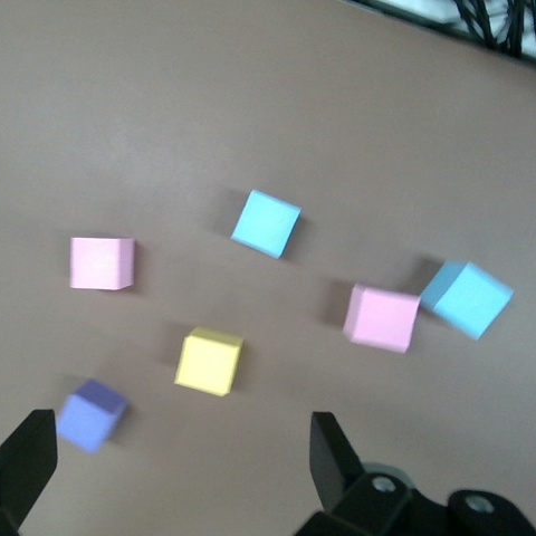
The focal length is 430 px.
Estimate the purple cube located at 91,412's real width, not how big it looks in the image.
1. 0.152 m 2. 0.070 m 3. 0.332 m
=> 2
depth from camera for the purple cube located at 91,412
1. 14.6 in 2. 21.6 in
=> 2
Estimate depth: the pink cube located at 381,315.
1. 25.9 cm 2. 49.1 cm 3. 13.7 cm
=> 2
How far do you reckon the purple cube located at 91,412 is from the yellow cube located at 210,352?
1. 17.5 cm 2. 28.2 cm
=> 1
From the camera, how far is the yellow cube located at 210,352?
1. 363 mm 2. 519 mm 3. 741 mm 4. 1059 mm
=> 2
